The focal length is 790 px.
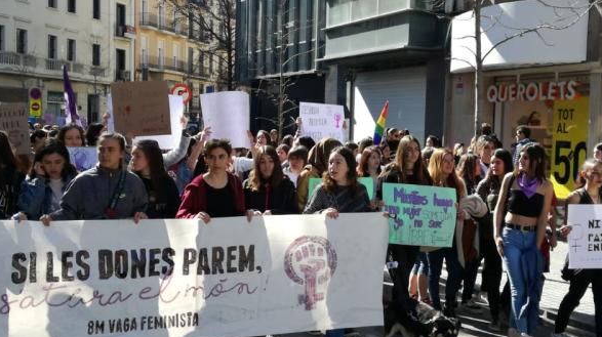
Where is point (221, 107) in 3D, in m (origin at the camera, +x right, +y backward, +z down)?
(-0.94, -9.35, -0.73)

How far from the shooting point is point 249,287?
588 centimetres

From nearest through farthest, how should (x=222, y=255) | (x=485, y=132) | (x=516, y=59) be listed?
1. (x=222, y=255)
2. (x=485, y=132)
3. (x=516, y=59)

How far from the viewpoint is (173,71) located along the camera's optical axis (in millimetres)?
71141

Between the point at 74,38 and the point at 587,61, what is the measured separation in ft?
154

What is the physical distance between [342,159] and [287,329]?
1389mm

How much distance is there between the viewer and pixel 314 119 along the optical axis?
43.6 ft

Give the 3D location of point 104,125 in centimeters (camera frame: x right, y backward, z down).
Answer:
(-282, -1144, -62)

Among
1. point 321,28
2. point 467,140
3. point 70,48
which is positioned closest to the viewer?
point 467,140

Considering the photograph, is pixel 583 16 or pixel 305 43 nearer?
pixel 583 16

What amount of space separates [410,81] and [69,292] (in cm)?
1742

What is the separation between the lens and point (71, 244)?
542 centimetres

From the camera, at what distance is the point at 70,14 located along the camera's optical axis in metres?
55.4

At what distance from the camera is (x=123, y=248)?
5566 millimetres

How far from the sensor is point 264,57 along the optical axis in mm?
33683

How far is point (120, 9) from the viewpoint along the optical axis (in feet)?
202

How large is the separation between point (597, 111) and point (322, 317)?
1043 cm

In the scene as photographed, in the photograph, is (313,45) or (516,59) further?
(313,45)

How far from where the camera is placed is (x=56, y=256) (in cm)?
539

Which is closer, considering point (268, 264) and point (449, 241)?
point (268, 264)

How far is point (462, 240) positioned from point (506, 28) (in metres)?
9.21

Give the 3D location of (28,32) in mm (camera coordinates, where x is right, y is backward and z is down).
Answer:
(-17554, -51493, -8788)

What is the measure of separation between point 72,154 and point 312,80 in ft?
68.7
